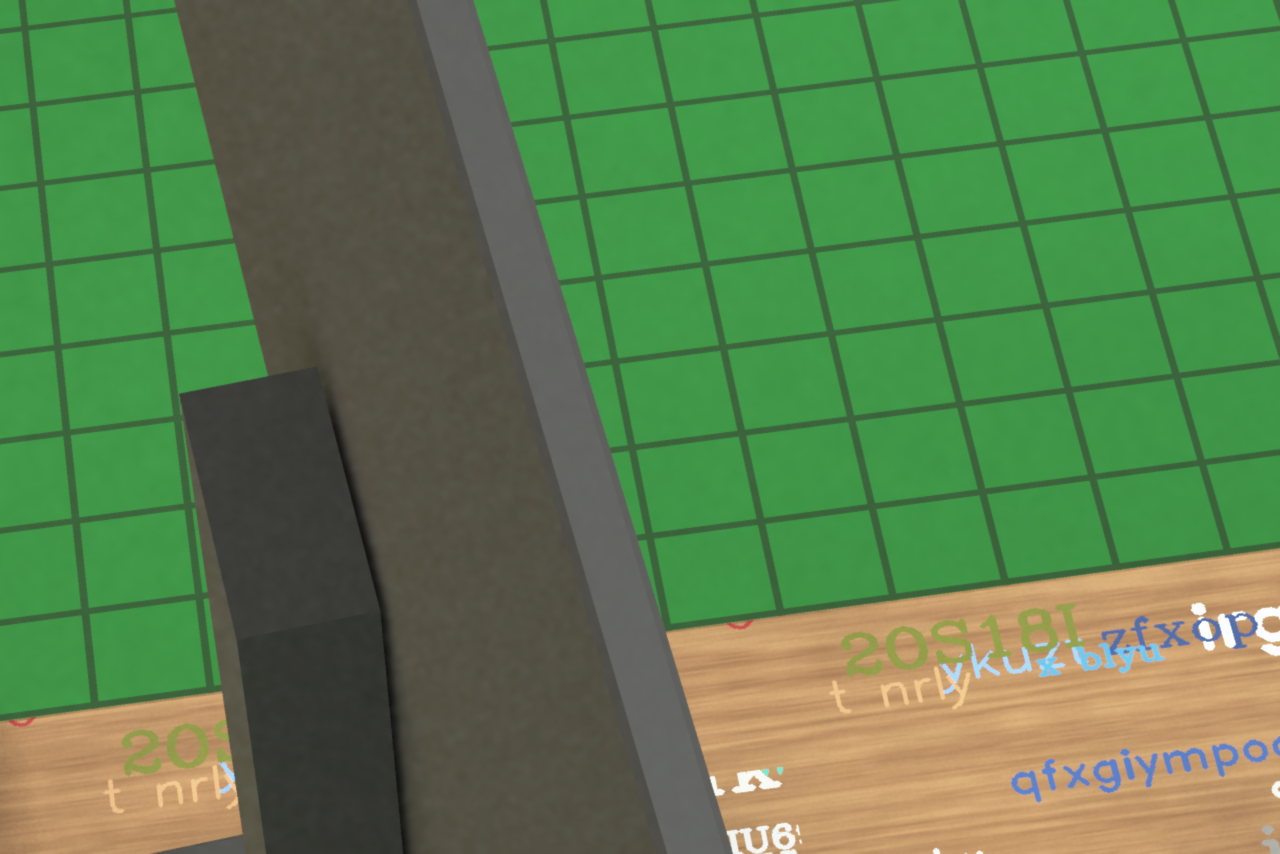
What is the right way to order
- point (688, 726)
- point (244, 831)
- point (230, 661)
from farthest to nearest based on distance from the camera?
point (244, 831) > point (230, 661) > point (688, 726)

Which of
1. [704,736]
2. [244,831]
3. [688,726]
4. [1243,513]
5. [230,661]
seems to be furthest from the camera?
[1243,513]

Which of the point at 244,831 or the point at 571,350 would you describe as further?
the point at 244,831

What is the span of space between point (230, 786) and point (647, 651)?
0.603 meters

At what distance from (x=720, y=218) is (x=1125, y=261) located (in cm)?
20.5

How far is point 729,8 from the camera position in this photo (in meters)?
2.414

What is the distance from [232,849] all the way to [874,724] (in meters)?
0.158

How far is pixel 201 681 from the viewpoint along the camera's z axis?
2.156m

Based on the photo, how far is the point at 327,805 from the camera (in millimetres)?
831

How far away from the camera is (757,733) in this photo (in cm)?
110.8

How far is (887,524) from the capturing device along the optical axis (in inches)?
86.93

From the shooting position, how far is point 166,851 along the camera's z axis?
1.079 metres

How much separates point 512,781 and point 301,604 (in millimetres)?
161

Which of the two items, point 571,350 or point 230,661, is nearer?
point 571,350

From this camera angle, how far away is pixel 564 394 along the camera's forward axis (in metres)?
0.531

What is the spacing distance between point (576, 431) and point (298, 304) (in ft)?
1.098

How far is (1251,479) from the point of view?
222.2cm

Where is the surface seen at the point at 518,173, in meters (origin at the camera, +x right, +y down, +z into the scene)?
(-0.015, -0.030, 0.551)

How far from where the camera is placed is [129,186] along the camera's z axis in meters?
2.343

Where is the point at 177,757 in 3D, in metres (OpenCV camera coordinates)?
(-0.111, 0.079, 1.105)

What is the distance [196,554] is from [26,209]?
9.39 inches

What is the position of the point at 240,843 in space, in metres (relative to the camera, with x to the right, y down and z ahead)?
(-0.094, 0.098, 1.078)

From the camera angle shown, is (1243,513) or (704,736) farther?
(1243,513)
